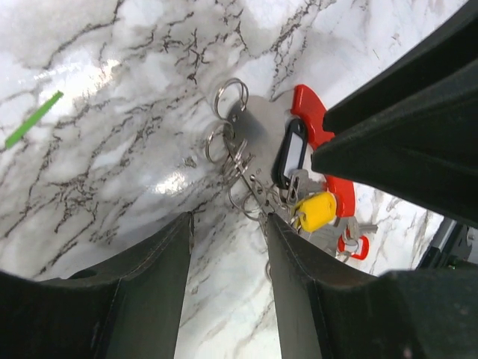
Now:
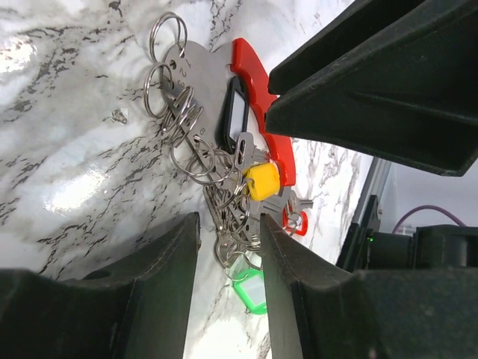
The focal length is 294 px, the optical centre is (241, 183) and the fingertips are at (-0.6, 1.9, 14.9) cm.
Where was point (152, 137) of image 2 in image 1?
[216, 176]
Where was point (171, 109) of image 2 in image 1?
[231, 155]
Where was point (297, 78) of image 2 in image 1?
[348, 122]
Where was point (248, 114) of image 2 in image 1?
[305, 152]
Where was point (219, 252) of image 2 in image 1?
[269, 270]
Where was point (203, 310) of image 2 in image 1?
[252, 319]
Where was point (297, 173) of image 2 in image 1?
[359, 200]
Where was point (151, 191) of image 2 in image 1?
[213, 219]
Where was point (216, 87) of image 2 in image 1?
[275, 131]
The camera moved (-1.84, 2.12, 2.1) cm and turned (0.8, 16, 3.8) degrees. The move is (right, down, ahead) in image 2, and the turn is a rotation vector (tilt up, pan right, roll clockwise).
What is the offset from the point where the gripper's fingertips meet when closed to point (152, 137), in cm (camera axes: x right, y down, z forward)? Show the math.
Match in image 1: (216, 176)
Lens distortion: small
Without the rotation = (216, 176) rotated by (-0.8, -16, -3.8) degrees = (129, 184)
Disparity in y = 184 − 137 = 47 px
Pixels from centre = 184 − 183 = 1 px
Depth = (focal length × move down − pixels from centre × move ahead) / disparity = (294 × 2.12 − 1 × 2.1) / 47 = (623.28 − 2.1) / 47 = 621.18 / 47 = 13.2 cm
Right of the camera = (x − centre x) × depth / focal length = (152 − 241) × 13.2 / 294 = -4.0 cm
Down from the camera = (y − centre y) × depth / focal length = (137 − 183) × 13.2 / 294 = -2.1 cm
Offset = (right, down, depth) − fingertips = (-4.0, -2.1, 13.2) − (-0.6, 1.9, 14.9) = (-3.4, -4.0, -1.7) cm
Between the fingers? no
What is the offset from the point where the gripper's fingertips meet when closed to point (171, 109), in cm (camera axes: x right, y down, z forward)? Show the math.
Match in image 1: (231, 155)
Lens distortion: small
Without the rotation = (231, 155) rotated by (-0.8, -16, -3.8) degrees = (144, 161)
Disparity in y = 161 − 109 = 52 px
Pixels from centre = 161 − 183 = -22 px
Depth = (focal length × move down − pixels from centre × move ahead) / disparity = (294 × 2.12 − (-22) × 2.1) / 52 = (623.28 − (-46.2)) / 52 = 669.48 / 52 = 12.9 cm
Right of the camera = (x − centre x) × depth / focal length = (171 − 241) × 12.9 / 294 = -3.1 cm
Down from the camera = (y − centre y) × depth / focal length = (109 − 183) × 12.9 / 294 = -3.2 cm
Offset = (right, down, depth) − fingertips = (-3.1, -3.2, 12.9) − (-0.6, 1.9, 14.9) = (-2.5, -5.1, -2.0) cm
Between the fingers? no
